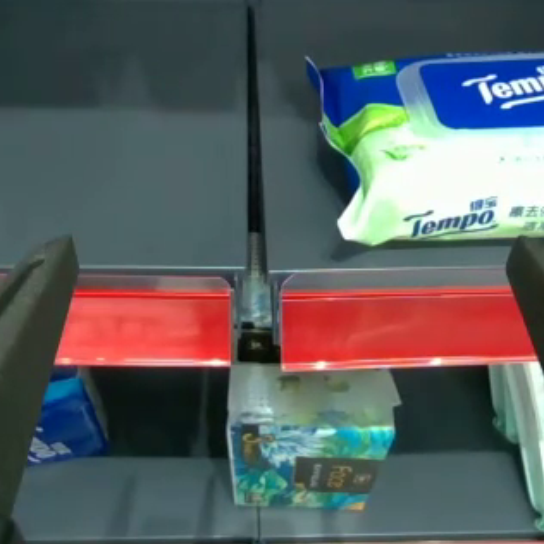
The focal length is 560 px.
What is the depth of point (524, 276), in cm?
11.9
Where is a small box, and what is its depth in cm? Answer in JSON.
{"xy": [310, 419], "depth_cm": 46.0}
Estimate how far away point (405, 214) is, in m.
0.260
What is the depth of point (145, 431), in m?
0.667
